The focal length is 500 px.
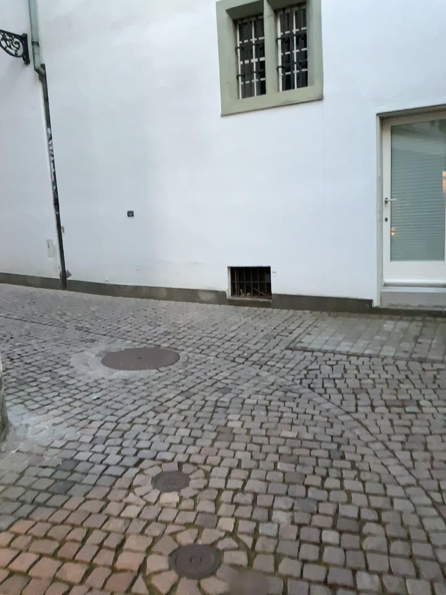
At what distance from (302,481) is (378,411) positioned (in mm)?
1051

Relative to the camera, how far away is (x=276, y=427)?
3.15 m

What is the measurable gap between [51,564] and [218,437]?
1.28 meters

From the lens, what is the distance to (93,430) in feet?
10.2

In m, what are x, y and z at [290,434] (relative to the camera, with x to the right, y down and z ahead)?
(0.42, 0.88, 3.05)

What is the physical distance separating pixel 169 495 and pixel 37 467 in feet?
2.59

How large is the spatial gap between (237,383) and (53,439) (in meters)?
1.51

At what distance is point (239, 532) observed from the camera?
2121 mm

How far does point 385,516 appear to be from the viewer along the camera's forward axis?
224 cm

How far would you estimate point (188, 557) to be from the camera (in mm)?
1964

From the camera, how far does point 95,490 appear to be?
2.45m

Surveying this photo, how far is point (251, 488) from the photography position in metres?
2.46

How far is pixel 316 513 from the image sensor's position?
2252 millimetres

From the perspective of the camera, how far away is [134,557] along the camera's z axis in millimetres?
1973

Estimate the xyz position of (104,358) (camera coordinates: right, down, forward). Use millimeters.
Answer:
(-1099, 626, 4633)

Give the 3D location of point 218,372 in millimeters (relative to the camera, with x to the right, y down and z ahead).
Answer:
(-32, 698, 4273)
